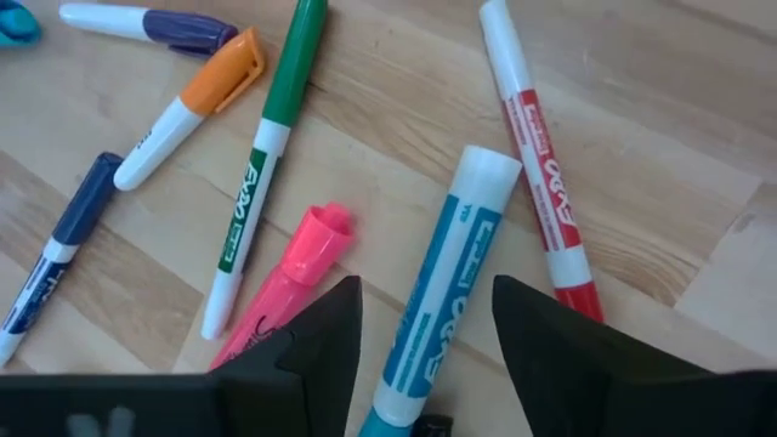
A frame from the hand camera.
[request] How much left-right adjustment before the fingers are lined up with the light blue label @ [460, 237]? A rough figure will do.
[reply] right: 1 centimeter
